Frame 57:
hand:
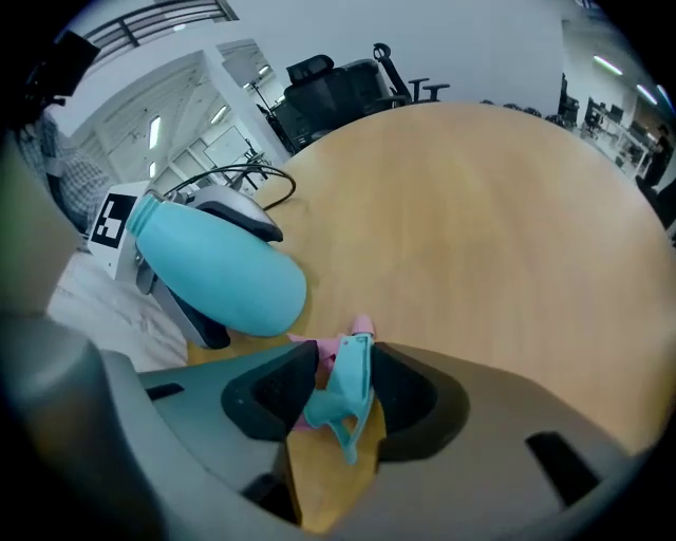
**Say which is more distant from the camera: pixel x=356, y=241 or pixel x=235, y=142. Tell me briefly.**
Pixel x=235, y=142.

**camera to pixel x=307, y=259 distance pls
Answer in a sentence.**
The camera is 182 millimetres from pixel x=307, y=259.

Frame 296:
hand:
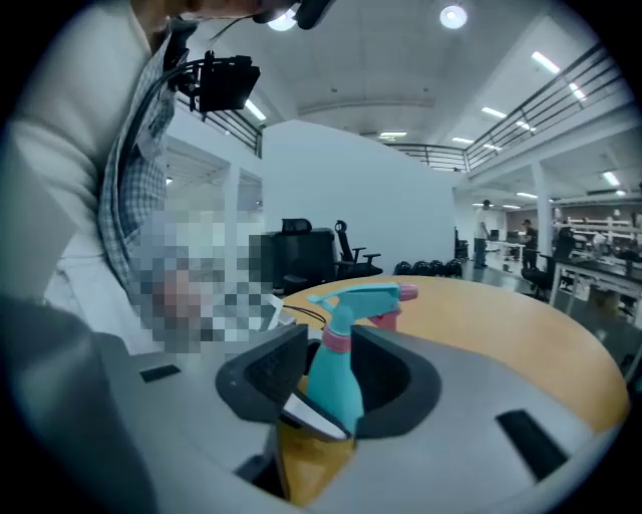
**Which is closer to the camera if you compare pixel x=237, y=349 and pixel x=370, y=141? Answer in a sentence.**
It looks like pixel x=237, y=349 is nearer.

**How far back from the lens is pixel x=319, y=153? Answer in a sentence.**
Its depth is about 2682 millimetres.

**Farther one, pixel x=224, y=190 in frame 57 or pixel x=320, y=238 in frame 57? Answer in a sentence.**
I think pixel x=320, y=238 in frame 57.

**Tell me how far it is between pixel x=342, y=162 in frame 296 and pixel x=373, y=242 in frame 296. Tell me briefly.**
About 1652 millimetres.

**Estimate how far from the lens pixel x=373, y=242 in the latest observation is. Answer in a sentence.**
Its depth is about 2673 millimetres.

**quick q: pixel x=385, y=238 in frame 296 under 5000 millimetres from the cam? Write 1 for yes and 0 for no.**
1

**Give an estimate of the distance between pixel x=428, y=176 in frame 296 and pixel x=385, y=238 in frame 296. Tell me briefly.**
Close to 1615 millimetres.

